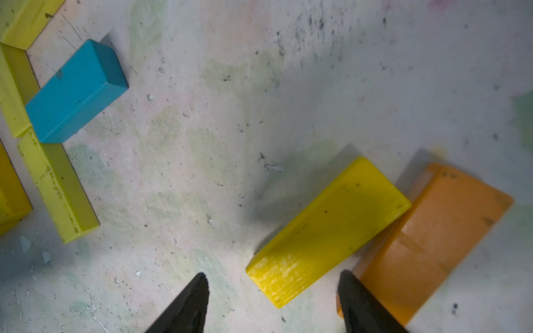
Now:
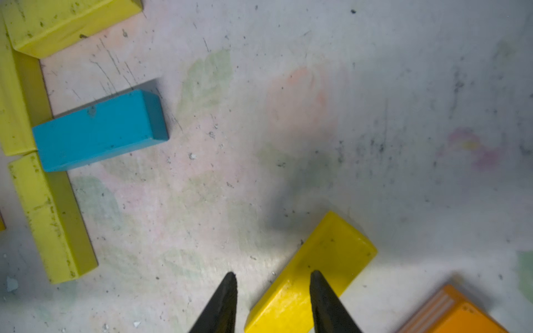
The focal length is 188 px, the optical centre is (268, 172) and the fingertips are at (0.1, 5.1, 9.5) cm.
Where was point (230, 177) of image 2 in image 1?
[185, 107]
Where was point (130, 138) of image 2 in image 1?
[90, 88]
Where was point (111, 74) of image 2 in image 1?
[75, 43]
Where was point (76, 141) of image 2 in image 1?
[55, 106]
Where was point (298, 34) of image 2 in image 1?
out of view
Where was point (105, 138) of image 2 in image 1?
[73, 96]
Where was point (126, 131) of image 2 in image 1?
[87, 83]
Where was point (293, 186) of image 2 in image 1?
[241, 98]
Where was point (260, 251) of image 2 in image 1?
[225, 176]
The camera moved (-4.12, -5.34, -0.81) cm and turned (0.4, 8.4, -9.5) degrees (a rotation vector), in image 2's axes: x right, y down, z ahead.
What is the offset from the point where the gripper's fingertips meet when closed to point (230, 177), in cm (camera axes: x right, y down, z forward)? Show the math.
Same point in image 1: (185, 107)
Lens distortion: small
With the camera's turn undone = (185, 107) rotated by (-0.4, -8.4, 9.5) degrees = (163, 87)
Parallax in y = 87 - 177 = -90 px
Pixels from centre = 87 - 172 = -85 px
Depth = (focal length · move down - pixels from centre · move ahead) / parallax = (188 · (-5.34) - (-85) · (-0.81)) / (-90) = (-1003.92 - 68.85) / (-90) = -1072.77 / (-90) = 11.9 cm
Right of the camera = (x - centre x) · depth / focal length = (230 - 268) · 11.9 / 188 = -2.4 cm
Down from the camera = (y - centre y) · depth / focal length = (177 - 172) · 11.9 / 188 = 0.3 cm
From the fingertips = (right, down, depth) - fingertips = (-2.4, 0.3, 11.9) - (0.1, 5.1, 9.5) = (-2.5, -4.8, 2.4) cm
Between the fingers? no
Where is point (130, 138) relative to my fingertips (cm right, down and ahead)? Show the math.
Same point in image 1: (90, 88)
Lens distortion: small
With the camera's turn undone = (90, 88) rotated by (-0.4, -8.4, 9.5) degrees = (50, 40)
Parallax in y = 40 - 138 = -98 px
Pixels from centre = 40 - 172 = -132 px
Depth = (focal length · move down - pixels from centre · move ahead) / parallax = (188 · (-5.34) - (-132) · (-0.81)) / (-98) = (-1003.92 - 106.92) / (-98) = -1110.84 / (-98) = 11.3 cm
Right of the camera ≈ -8.4 cm
Down from the camera ≈ -1.9 cm
From the fingertips = (right, down, depth) - fingertips = (-8.4, -1.9, 11.3) - (0.1, 5.1, 9.5) = (-8.5, -7.0, 1.8) cm
Between the fingers? no
